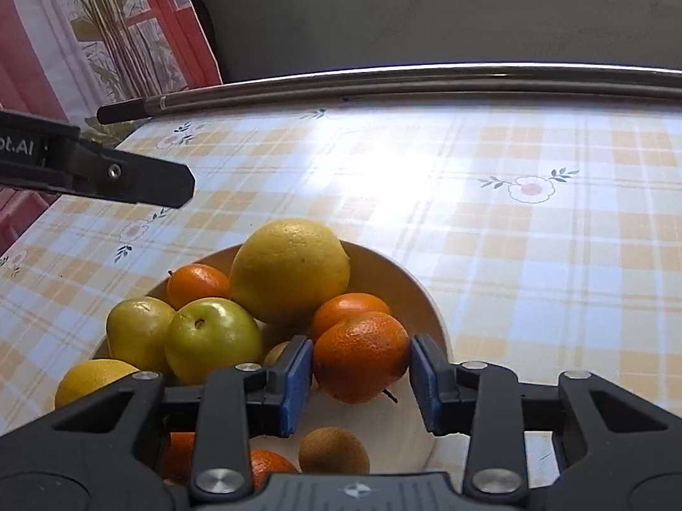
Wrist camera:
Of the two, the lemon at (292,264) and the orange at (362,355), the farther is the lemon.
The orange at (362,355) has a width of 2.9 centimetres.
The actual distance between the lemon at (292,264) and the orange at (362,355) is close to 8.1 centimetres.
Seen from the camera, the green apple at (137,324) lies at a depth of 19.2 centimetres.
